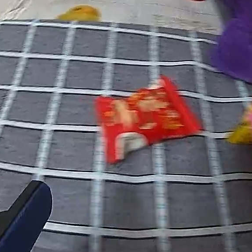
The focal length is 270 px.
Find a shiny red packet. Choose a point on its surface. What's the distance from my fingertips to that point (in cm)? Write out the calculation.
Where the fingertips would meet: pixel (158, 177), depth ≈ 13.1 cm
Shiny red packet: pixel (143, 119), depth ≈ 18.9 cm
Forward = object depth - fingertip depth = 18.9 - 13.1 = 5.8 cm
Right of the fingertips ≈ -1.1 cm
Down from the fingertips ≈ -2.6 cm
Distance = sqrt(forward^2 + right^2 + down^2) = sqrt(5.8^2 + (-1.1)^2 + (-2.6)^2) = 6.5 cm
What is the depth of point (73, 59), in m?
0.244
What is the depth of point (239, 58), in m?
0.244
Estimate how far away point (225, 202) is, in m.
0.175
